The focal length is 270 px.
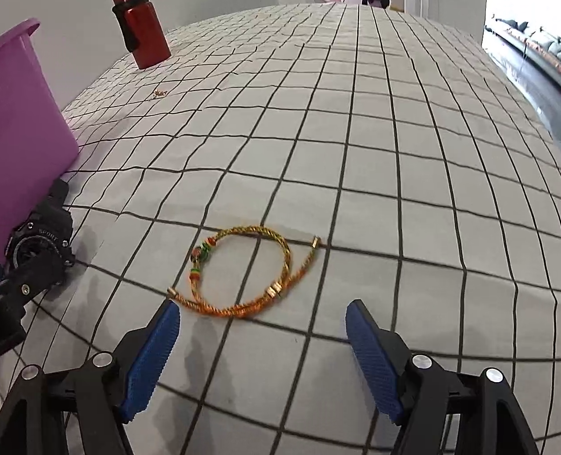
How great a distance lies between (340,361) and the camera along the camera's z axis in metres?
0.112

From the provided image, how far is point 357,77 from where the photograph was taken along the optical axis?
0.881ft

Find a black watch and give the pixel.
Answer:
(39,244)

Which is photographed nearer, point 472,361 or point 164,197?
point 472,361

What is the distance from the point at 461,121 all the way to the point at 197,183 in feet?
0.812

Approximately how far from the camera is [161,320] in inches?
3.67

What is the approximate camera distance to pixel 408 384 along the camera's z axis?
0.065 m

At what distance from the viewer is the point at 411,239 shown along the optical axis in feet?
0.471

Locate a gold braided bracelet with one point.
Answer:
(253, 275)

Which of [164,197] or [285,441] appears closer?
[285,441]

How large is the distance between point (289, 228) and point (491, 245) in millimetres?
130

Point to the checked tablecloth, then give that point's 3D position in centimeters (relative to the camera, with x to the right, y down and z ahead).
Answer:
[417,160], at (10.2, -5.0, 18.1)

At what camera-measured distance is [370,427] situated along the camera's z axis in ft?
0.299

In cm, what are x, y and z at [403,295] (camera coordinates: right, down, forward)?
(6.3, 3.4, 12.6)

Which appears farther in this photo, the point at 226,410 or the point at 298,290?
the point at 298,290

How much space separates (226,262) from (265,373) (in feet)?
0.212

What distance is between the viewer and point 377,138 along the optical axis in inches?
7.82

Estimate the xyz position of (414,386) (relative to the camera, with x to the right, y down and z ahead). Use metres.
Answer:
(0.040, 0.046, 0.064)

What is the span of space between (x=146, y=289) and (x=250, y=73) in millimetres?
284

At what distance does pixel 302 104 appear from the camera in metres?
0.238
